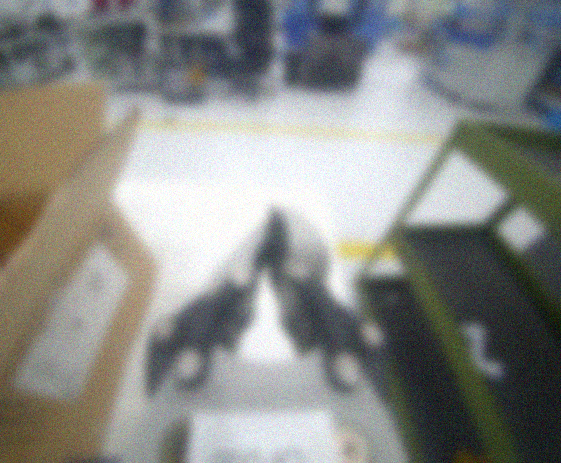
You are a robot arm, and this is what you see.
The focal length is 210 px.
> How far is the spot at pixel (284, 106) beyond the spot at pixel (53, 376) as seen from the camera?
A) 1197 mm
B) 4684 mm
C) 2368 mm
C
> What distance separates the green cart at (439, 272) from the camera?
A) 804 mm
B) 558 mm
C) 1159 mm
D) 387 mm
B
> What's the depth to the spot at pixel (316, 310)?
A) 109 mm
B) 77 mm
B
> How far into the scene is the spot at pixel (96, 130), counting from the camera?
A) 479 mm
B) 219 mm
B
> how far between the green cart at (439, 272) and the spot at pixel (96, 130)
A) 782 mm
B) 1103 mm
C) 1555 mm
A
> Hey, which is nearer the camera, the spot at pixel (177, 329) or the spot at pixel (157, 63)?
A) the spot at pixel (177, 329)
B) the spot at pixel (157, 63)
A
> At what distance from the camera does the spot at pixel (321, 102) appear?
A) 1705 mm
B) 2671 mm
B
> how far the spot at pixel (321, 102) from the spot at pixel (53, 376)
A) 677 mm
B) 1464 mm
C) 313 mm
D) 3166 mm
D
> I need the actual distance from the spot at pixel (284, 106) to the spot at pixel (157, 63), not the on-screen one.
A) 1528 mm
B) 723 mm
A
